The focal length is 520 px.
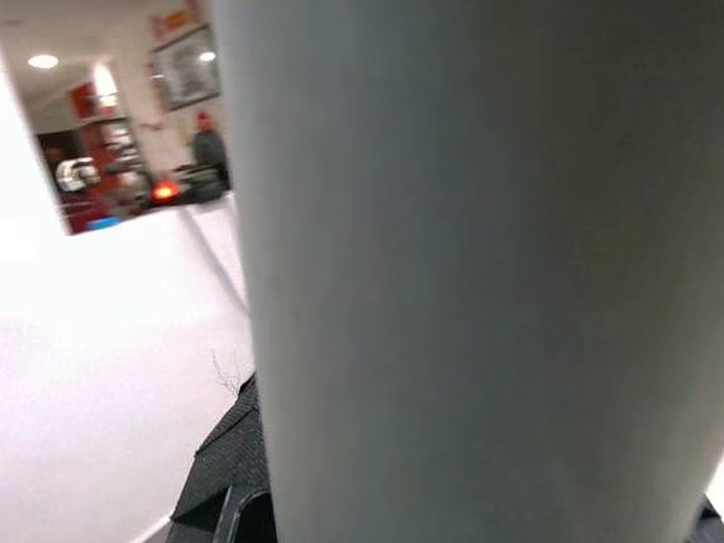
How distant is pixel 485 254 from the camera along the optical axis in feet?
0.15

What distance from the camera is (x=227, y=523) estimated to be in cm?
6.3

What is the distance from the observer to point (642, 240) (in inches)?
1.77

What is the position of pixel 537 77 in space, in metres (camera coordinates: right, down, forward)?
(0.014, -0.016, 0.042)

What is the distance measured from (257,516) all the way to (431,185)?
0.05 metres

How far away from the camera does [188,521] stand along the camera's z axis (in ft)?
0.21

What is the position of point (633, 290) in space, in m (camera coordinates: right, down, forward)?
(0.024, 0.002, 0.046)

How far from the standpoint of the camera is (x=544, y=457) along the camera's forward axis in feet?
0.17

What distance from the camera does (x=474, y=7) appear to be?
1.60 inches

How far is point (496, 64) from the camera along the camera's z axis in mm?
42

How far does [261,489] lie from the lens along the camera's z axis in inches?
2.57

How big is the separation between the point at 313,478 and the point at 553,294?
35 millimetres

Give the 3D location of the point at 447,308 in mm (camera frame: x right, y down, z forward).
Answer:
(8, 3, 47)

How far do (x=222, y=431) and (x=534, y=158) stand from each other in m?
0.06

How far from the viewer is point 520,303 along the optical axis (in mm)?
47

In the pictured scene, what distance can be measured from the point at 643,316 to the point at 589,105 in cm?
2.0
